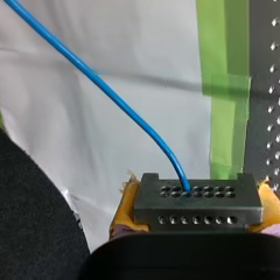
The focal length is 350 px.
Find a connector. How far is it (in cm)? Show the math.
Location: (197, 197)
Endpoints: (134, 202), (259, 202)
Apparent size = 259 − 134 = 125 px
Actual size ≈ 4.1 cm
Depth = focal length × actual size ÷ apparent size = 350 × 4.1 ÷ 125 = 11.5 cm
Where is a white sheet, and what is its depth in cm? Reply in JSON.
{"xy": [118, 158], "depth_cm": 49.4}
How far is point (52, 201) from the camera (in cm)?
61.7
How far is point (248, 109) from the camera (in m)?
0.350
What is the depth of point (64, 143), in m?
0.542
